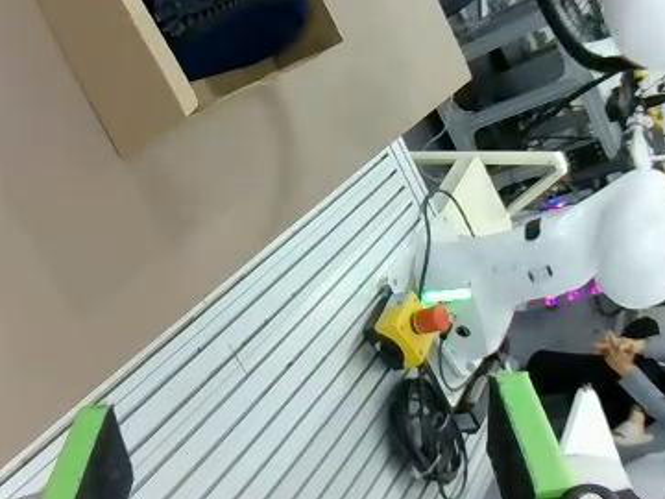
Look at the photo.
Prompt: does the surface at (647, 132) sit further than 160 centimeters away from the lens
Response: yes

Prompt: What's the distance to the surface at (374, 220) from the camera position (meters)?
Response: ~0.984 meters

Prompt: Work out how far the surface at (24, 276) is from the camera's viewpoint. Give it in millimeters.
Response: ~414 millimeters

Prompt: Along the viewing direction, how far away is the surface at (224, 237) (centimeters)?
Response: ~56.4 centimeters

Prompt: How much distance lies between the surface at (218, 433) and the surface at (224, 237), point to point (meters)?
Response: ~0.237 meters

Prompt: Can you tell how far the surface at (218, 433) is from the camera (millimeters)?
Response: ~683 millimeters

